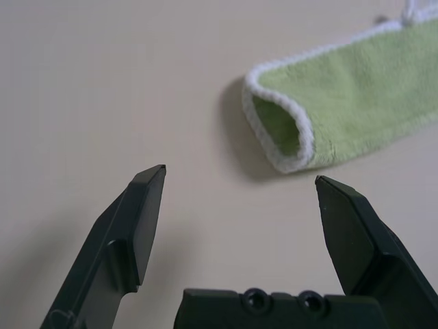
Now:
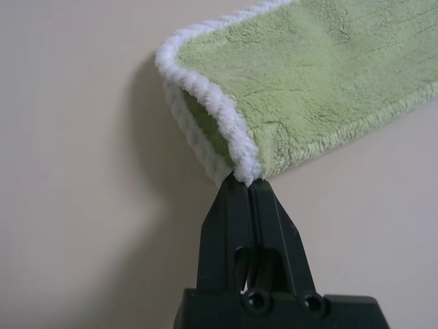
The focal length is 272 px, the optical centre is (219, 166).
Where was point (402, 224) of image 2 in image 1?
[404, 206]
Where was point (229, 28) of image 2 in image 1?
[288, 66]
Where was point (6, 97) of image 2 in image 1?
[145, 107]
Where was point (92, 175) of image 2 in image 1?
[198, 158]
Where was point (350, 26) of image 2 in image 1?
[372, 67]
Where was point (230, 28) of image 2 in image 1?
[289, 66]
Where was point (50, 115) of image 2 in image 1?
[172, 119]
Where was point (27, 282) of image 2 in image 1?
[162, 219]
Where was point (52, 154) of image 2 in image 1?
[173, 144]
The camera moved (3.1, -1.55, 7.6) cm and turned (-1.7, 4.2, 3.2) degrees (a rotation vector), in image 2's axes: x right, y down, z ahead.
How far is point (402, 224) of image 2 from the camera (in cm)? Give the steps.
In image 1: (404, 206)
Lens distortion: small
Corrected for the turn = (404, 206) rotated by (1.7, -4.2, -3.2) degrees = (377, 187)
Shift in y = 187 − 224 = -37 px
Pixels from centre = 187 − 166 = 21 px
Depth = (focal length × move down − pixels from centre × move ahead) / shift = (272 × (-1.55) − 21 × 7.6) / (-37) = (-421.6 − 159.6) / (-37) = -581.2 / (-37) = 15.7 cm
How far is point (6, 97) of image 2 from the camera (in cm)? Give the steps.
In image 1: (145, 107)
Lens distortion: small
Corrected for the turn = (145, 107) rotated by (1.7, -4.2, -3.2) degrees = (119, 102)
Shift in x = 119 − 6 = 113 px
Pixels from centre = 119 − 219 = -100 px
Depth = (focal length × move right − pixels from centre × move ahead) / shift = (272 × 3.1 − (-100) × 7.6) / 113 = (843.2 − (-760)) / 113 = 1603.2 / 113 = 14.2 cm
